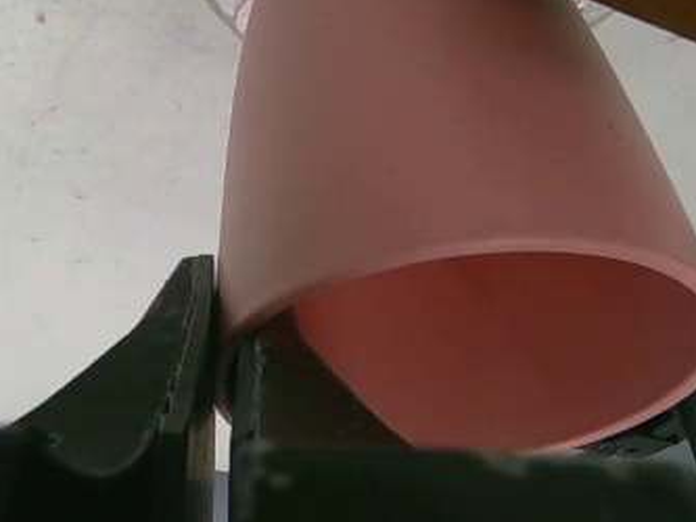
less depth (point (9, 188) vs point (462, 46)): Point (462, 46)
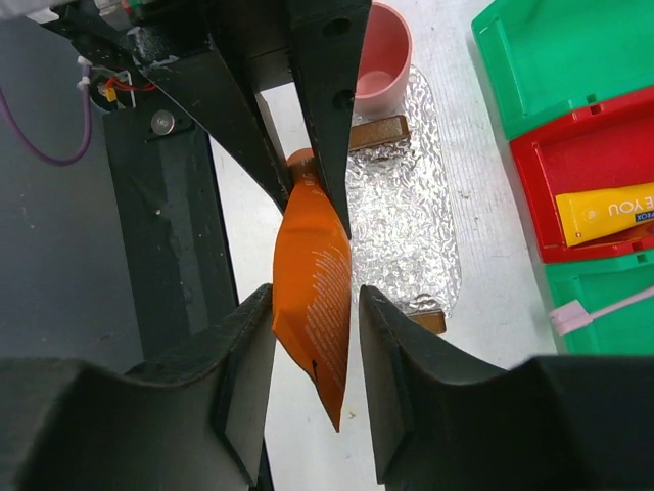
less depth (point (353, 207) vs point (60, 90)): Point (353, 207)
